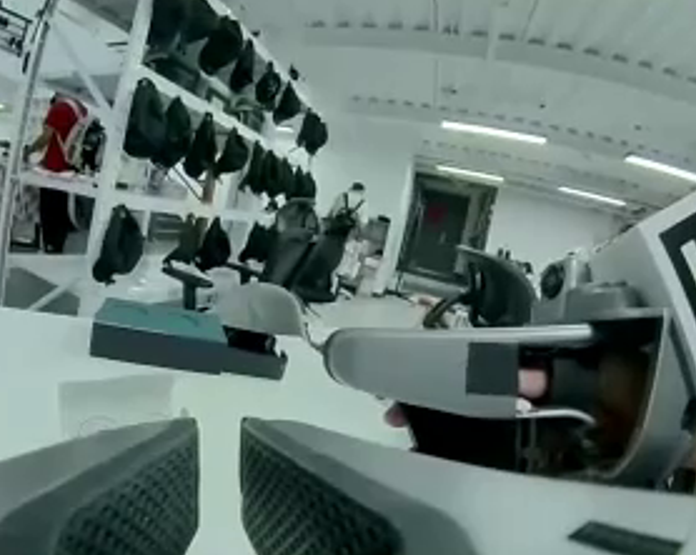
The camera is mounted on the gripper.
Question: Let me know the depth of point (281, 438). (Unit: centimetres) Just the number.
Answer: 10.3

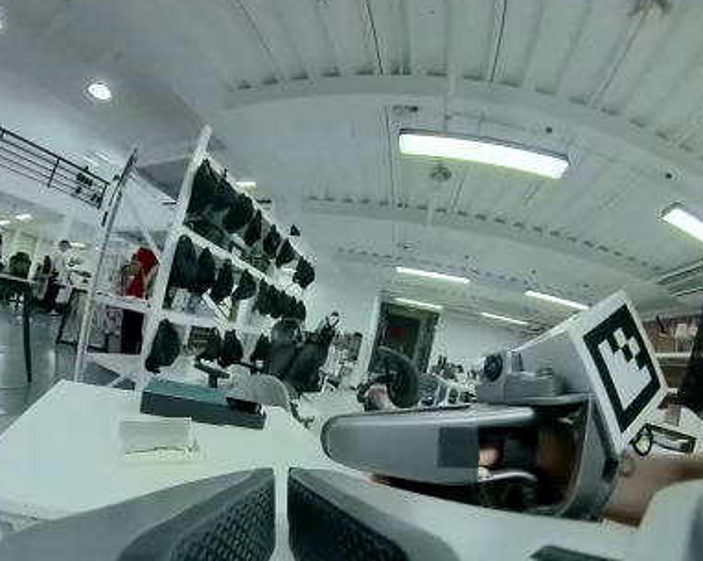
Question: Let me know the depth of point (437, 429). (Unit: centimetres) Just the number.
Answer: 12.1

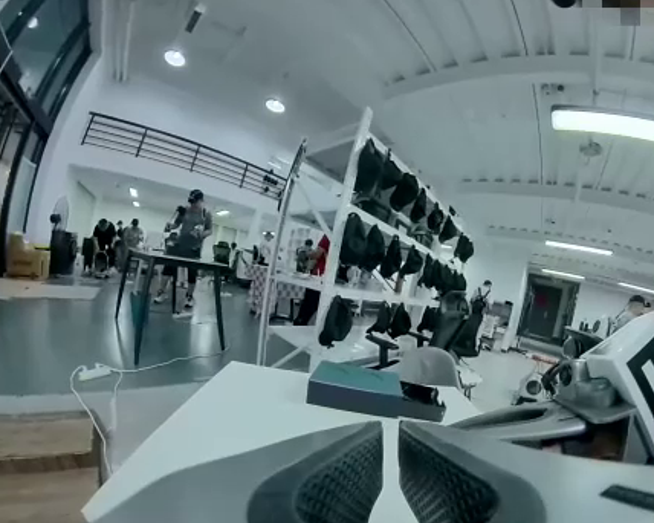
Question: Let me know the depth of point (391, 311). (Unit: centimetres) Just the number.
Answer: 144.6

